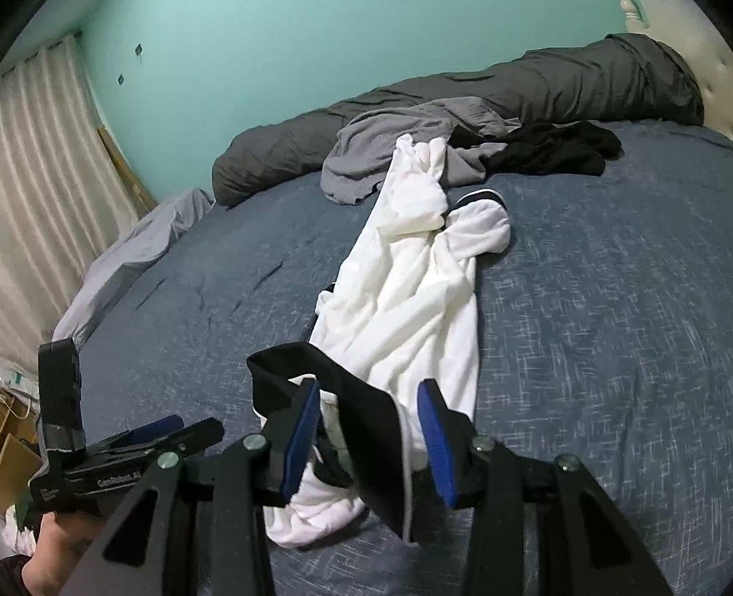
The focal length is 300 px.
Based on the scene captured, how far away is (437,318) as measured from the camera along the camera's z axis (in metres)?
0.24

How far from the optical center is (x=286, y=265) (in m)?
0.44

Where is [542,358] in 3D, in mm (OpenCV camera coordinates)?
(129, 43, 186)

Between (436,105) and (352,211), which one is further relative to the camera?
(436,105)

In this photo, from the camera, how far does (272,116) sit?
1.04 metres

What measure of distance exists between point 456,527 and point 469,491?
0.11 meters

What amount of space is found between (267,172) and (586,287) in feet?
3.19

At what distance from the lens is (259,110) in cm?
103.1

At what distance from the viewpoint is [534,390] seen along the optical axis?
171 millimetres

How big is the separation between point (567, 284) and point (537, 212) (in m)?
0.14

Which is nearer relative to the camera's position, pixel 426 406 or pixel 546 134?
pixel 426 406

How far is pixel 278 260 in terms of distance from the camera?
0.47 m

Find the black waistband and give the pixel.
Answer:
(355, 405)

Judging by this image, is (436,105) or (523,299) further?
(436,105)

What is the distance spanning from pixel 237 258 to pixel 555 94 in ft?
2.88

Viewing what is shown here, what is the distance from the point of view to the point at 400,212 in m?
0.36

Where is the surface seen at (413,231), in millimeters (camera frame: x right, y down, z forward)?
(54, -76, 327)

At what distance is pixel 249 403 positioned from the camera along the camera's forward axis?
246 millimetres
